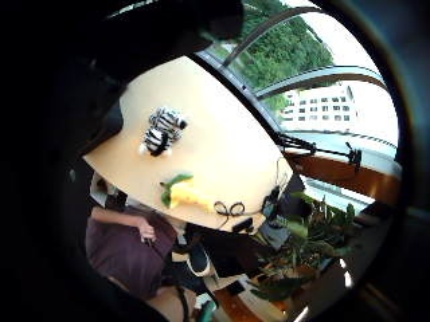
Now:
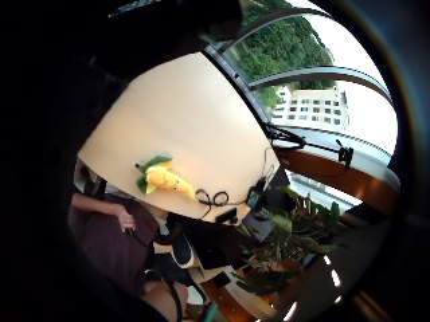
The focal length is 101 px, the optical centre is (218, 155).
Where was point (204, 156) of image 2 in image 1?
[221, 171]
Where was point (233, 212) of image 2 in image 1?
[249, 222]
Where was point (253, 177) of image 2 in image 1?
[267, 188]
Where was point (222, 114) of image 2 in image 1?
[235, 132]
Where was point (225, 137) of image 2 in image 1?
[238, 152]
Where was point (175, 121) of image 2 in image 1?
[193, 142]
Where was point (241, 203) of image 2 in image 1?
[256, 212]
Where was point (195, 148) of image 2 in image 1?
[212, 165]
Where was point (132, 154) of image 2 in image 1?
[156, 174]
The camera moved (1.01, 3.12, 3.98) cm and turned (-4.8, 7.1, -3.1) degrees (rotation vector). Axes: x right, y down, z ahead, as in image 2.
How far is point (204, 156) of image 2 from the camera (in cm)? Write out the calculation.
Same point in image 1: (221, 171)
Lens distortion: small
Without the rotation = (221, 171) rotated by (4.8, -7.1, 3.1) degrees = (208, 162)
Shift in y = 162 - 156 = 6 px, too small to triangulate
Depth by eye: about 42.5 cm
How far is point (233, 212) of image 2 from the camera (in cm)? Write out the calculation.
Same point in image 1: (249, 222)
Lens distortion: too large to triangulate
Depth by eye: about 63.6 cm
